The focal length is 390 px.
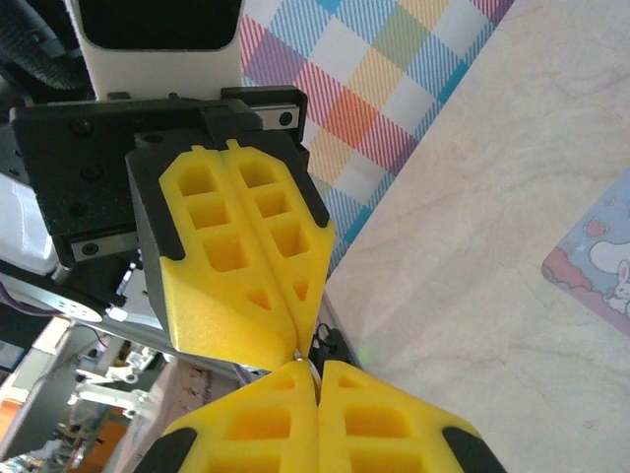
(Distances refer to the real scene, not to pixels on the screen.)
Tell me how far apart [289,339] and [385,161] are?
761 mm

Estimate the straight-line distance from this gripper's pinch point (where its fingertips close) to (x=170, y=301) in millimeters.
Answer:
42

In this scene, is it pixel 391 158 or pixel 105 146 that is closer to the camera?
pixel 105 146

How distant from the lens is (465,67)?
778 millimetres

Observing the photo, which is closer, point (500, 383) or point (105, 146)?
point (105, 146)

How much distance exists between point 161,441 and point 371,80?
0.78m

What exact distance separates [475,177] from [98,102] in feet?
1.72

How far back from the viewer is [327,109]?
2.469 ft

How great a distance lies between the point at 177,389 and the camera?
2.754ft

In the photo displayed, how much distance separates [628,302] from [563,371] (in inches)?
4.47

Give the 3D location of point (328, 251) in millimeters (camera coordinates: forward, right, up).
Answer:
(109, 5, -4)

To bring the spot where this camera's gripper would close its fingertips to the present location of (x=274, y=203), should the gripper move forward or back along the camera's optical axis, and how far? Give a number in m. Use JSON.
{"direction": "forward", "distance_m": 0.022}

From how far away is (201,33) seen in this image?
0.380 ft

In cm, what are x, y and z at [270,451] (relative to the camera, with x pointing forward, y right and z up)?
(5.9, -0.6, -3.3)

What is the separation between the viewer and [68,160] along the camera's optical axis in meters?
0.12

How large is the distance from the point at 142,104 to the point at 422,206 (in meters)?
0.56

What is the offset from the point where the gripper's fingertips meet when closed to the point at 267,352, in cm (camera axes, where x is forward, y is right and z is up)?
(0.4, -1.2, 0.6)

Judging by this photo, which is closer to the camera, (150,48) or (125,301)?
(150,48)

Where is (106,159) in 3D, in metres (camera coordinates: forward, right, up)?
(0.121, -0.064, 0.025)

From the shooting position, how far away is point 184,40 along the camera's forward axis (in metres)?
0.12

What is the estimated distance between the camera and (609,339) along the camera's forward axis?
0.31 meters

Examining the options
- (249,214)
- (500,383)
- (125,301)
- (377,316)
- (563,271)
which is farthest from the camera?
(377,316)

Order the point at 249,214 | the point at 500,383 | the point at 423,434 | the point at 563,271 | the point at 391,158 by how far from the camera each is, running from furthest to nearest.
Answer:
the point at 391,158 > the point at 500,383 > the point at 563,271 > the point at 249,214 > the point at 423,434

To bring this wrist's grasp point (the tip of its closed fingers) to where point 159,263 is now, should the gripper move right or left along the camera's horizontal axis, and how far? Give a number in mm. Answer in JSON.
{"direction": "left", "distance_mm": 39}

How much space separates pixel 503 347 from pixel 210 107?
1.237 ft

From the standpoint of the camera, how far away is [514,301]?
40.0 cm

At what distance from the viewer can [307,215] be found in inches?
4.46
